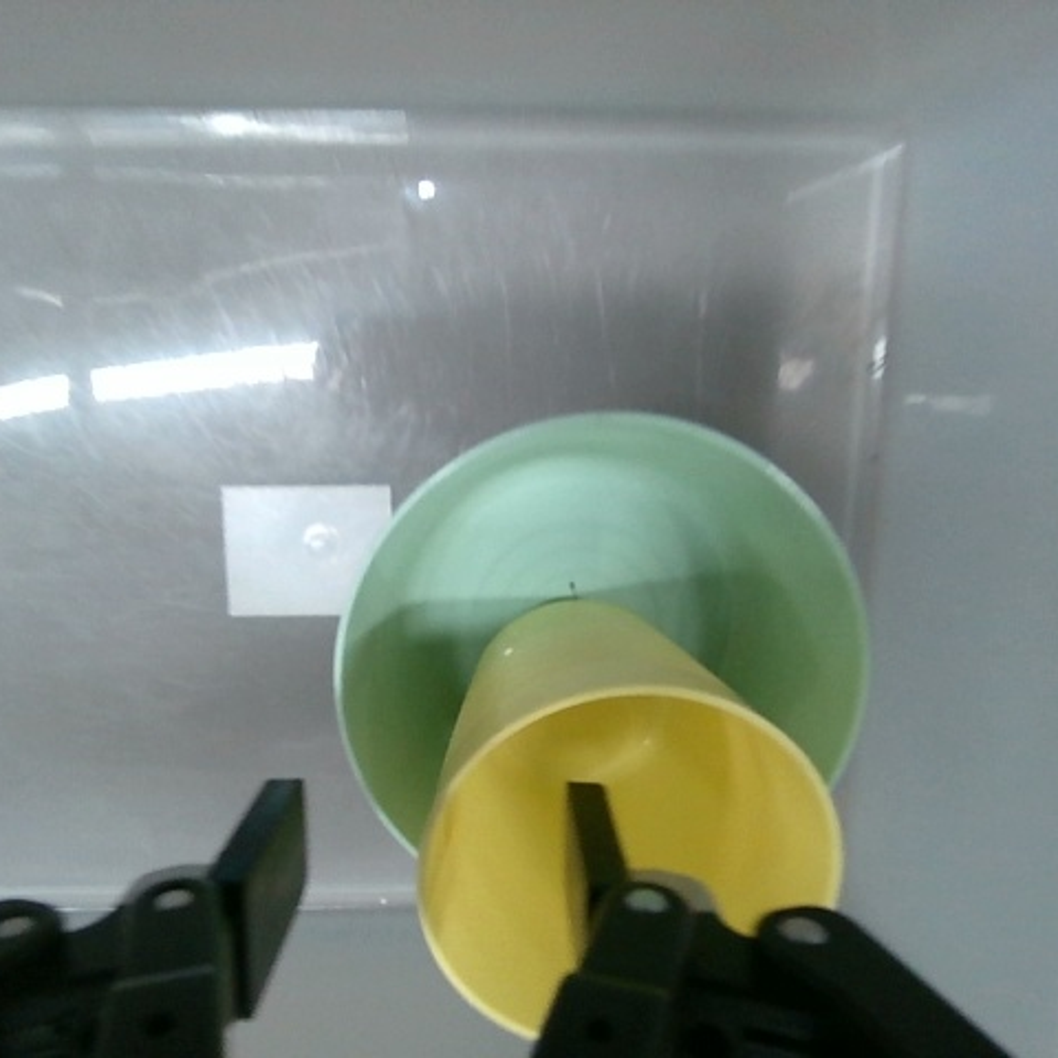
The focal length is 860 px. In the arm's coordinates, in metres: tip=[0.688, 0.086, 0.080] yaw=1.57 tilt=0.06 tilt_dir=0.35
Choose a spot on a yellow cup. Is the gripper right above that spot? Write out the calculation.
Yellow cup: at (583, 695)
Going straight down, the gripper lands at: (431, 861)
Gap right in the picture ~ 0.027 m
Gap up in the picture ~ 0.037 m
Picture right, in the arm's axes = (cos(yaw), sin(yaw)) = (cos(1.57), sin(1.57)) = (0.001, 1.000)
Picture up, in the arm's axes = (-sin(yaw), cos(yaw)) = (-1.000, 0.001)
Move = gap right * picture right + gap up * picture up = 0.027 * (0.001, 1.000) + 0.037 * (-1.000, 0.001) = (-0.037, 0.027) m
Target = tip + move = (0.688, 0.086) + (-0.037, 0.027) = (0.651, 0.113) m
Length of the move = sqrt((-0.037)**2 + 0.027**2) = 0.046 m
Lined up (within 0.02 m)? 0.046 >= 0.02, so no
